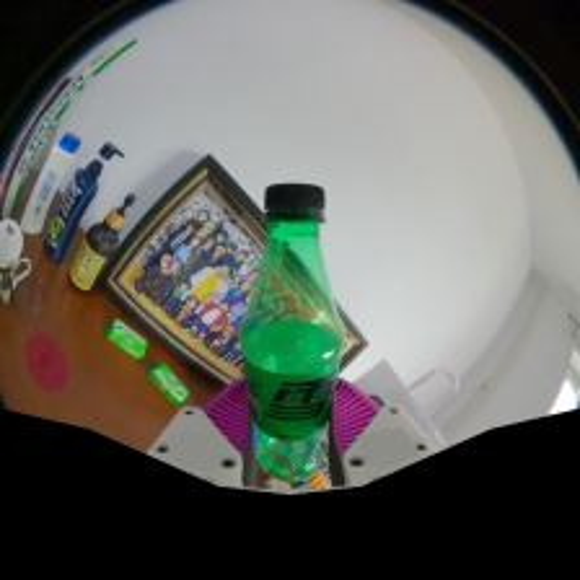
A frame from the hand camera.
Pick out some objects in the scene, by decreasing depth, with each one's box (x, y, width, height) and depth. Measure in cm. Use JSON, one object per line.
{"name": "framed group photo", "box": [101, 155, 267, 231], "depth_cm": 41.7}
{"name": "small green packet", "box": [148, 365, 41, 42], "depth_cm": 34.6}
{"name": "small green packet", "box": [106, 318, 42, 42], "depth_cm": 32.5}

